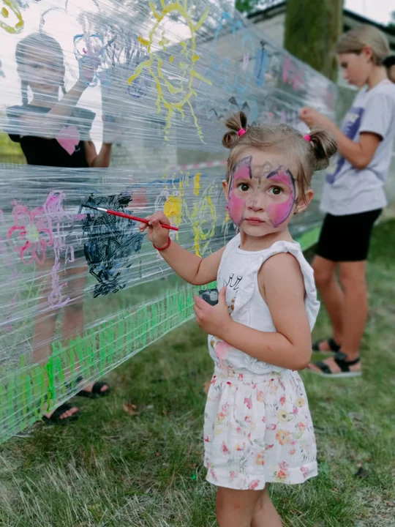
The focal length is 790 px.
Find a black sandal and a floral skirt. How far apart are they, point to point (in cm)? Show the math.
Black sandal: at (341, 365), depth ≈ 277.8 cm
Floral skirt: at (258, 430), depth ≈ 150.8 cm
Offset across the image ≈ 39.1 cm
Depth offset = 277.8 - 150.8 = 127.0 cm
Total distance = sqrt(offset across the image^2 + depth offset^2) = sqrt(39.1^2 + 127.0^2) = 132.9 cm
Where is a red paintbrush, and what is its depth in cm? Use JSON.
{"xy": [128, 217], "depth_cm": 157.9}
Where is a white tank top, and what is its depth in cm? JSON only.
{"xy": [252, 300], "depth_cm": 152.1}
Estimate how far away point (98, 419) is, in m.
2.176
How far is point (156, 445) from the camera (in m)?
2.081
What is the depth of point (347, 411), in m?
2.387
